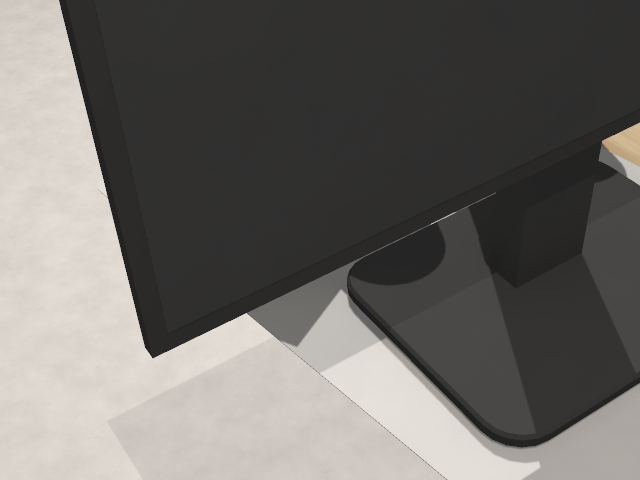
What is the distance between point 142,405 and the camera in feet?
5.617

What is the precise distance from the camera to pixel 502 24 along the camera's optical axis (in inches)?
16.76

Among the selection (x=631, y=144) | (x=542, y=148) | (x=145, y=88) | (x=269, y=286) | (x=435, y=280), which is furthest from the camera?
(x=631, y=144)

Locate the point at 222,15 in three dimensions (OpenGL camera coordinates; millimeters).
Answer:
(-35, 81, -340)

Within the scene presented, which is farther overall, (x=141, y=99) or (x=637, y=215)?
(x=637, y=215)

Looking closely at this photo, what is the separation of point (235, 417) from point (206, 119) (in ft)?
4.504

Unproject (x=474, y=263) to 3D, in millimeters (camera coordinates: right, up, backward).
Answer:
(97, -15, -595)

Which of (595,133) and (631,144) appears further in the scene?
(631,144)

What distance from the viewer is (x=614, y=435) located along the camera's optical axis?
0.504m

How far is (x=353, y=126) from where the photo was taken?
1.339 ft

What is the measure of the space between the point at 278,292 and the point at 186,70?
0.435 ft

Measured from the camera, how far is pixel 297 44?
1.203 feet

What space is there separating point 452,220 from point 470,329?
0.325 feet

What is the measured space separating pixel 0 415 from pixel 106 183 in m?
1.478

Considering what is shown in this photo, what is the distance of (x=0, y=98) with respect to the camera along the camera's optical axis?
8.269 feet

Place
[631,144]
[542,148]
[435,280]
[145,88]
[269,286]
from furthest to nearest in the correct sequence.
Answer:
1. [631,144]
2. [435,280]
3. [542,148]
4. [269,286]
5. [145,88]

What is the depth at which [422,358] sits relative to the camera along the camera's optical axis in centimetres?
53.8

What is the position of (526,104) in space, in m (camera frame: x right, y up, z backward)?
(0.102, 0.067, -0.467)

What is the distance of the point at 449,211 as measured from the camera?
18.92 inches

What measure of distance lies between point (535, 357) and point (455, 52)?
19.9 centimetres

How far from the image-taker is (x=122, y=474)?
1.602m

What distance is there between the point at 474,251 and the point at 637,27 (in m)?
0.178
